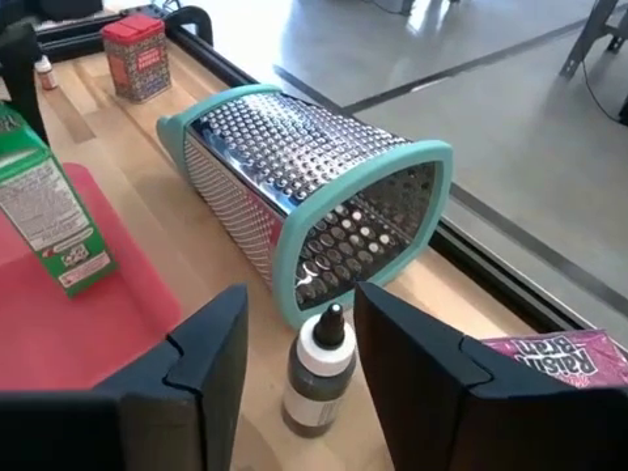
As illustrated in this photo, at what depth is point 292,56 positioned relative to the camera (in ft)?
8.36

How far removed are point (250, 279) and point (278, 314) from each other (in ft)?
0.13

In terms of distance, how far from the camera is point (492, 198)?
1867 millimetres

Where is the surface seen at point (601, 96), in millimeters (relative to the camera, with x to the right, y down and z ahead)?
(1610, -787, 2555)

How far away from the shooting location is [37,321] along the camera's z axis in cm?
29.2

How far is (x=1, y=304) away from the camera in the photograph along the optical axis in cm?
29.7

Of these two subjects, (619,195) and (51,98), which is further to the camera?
(619,195)

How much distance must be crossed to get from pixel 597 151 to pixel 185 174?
2.36 meters

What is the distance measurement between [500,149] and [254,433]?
212.8 cm

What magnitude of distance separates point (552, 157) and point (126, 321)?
224.0 centimetres

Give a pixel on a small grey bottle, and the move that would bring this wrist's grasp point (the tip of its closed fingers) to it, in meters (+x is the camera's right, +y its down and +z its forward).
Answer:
(318, 373), offset (0.003, 0.049, 0.097)

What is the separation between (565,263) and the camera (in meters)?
1.67

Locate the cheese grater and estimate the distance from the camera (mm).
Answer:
(312, 185), 255 mm

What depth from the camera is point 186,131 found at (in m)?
0.35

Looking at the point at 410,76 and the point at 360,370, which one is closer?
the point at 360,370

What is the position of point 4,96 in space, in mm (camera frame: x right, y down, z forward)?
(-381, -172, 483)

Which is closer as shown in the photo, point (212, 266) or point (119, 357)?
point (119, 357)

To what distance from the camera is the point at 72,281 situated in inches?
11.07

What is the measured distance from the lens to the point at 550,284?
159.1 cm
